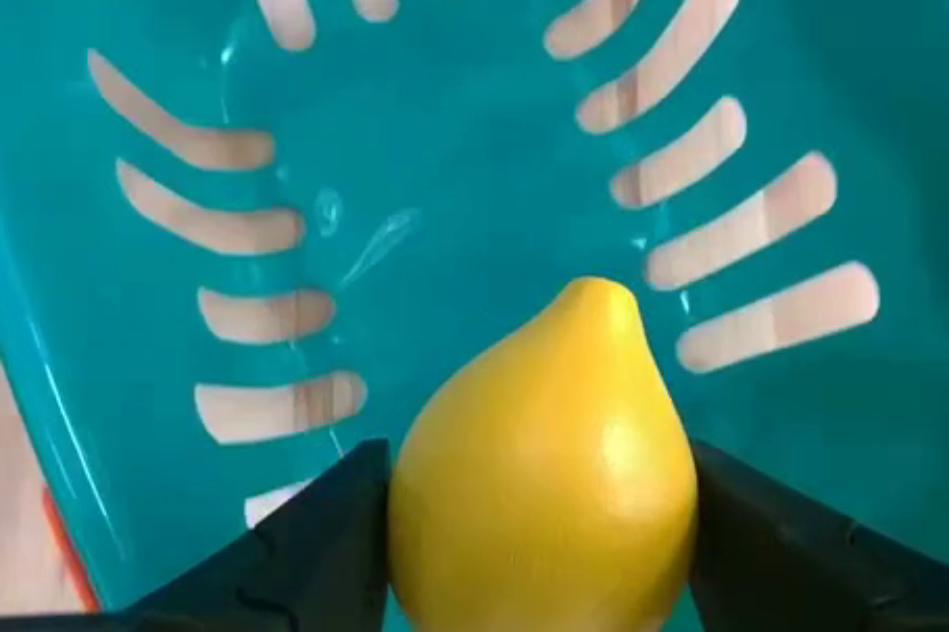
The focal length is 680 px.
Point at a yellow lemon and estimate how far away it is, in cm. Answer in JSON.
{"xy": [539, 501], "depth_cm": 8.1}
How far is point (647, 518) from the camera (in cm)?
8.3
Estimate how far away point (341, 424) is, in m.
0.197
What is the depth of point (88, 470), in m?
0.095
